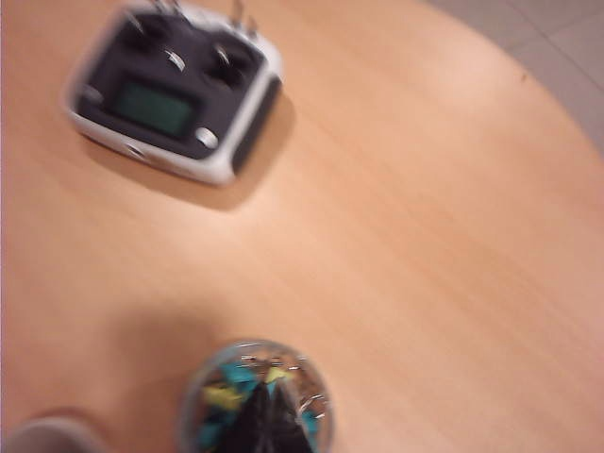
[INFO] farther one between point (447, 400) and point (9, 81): Point (9, 81)
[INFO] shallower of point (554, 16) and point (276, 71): Point (276, 71)
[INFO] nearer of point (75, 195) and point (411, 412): Point (411, 412)
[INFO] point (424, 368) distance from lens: 33.2 cm
